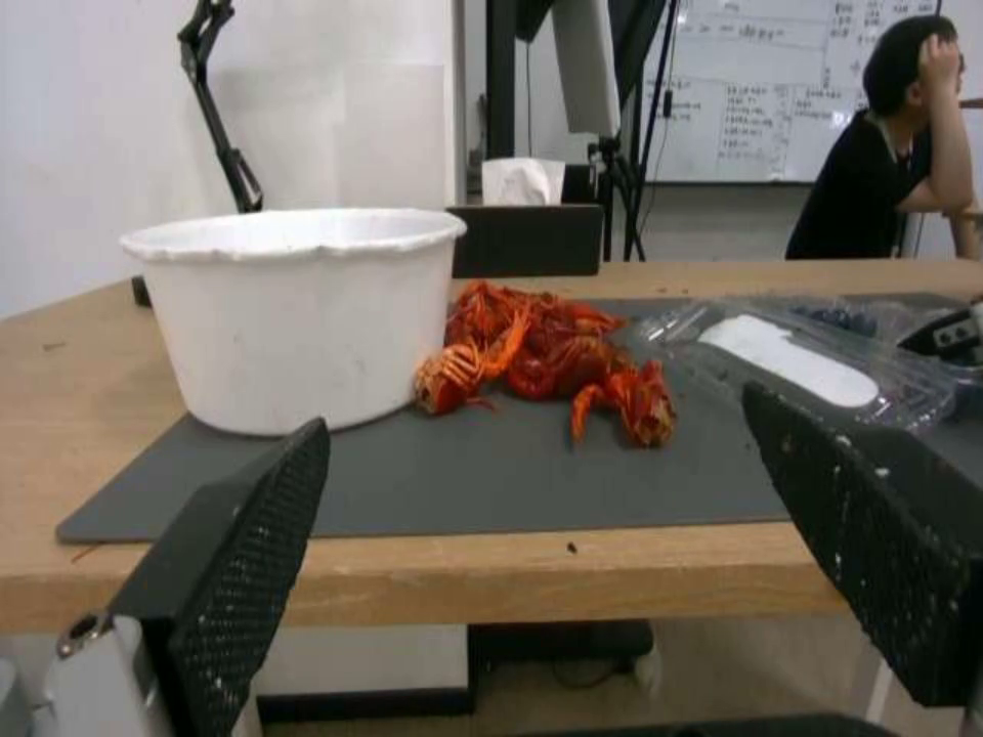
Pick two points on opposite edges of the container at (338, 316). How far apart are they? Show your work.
True size ≈ 17.9 cm
Edge pixels: (162, 333), (446, 307)
Size in the image = sqrt((446 - 162)^2 + (333 - 307)^2) = 285 px
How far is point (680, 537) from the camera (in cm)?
23.2
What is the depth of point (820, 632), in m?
1.300
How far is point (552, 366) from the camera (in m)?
0.352
